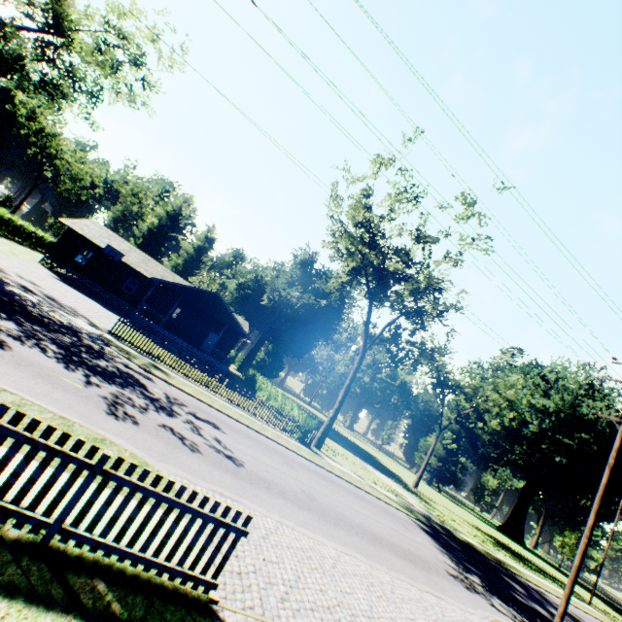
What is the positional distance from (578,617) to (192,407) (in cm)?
3196

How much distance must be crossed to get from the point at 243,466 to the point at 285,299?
3487cm

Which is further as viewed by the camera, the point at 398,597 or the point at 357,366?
the point at 357,366

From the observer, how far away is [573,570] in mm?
11203

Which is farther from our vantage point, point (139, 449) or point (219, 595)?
point (139, 449)

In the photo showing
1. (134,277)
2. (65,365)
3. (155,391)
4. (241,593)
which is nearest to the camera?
(241,593)

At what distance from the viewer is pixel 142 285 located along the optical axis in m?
33.0

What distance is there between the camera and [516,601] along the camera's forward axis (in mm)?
16203

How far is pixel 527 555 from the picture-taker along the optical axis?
157ft

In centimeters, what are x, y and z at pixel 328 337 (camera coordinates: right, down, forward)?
(342, 538, 6256)

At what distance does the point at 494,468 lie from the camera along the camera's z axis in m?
64.8

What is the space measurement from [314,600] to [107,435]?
5.67m

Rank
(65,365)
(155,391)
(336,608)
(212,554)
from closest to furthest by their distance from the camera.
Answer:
(212,554)
(336,608)
(65,365)
(155,391)

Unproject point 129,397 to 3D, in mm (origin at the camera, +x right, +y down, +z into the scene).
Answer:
(-6206, 2978, 10648)

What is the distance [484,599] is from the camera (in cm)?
1320

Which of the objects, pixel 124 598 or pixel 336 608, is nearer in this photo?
pixel 124 598

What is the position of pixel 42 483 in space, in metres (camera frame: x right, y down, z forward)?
(-4.13, 2.65, 4.78)

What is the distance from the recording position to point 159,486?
6562 millimetres

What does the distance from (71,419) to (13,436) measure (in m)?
3.62

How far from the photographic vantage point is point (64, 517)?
13.1ft

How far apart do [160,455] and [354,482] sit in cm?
1517

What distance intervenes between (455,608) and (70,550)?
11.9 metres

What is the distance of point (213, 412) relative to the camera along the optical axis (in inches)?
617
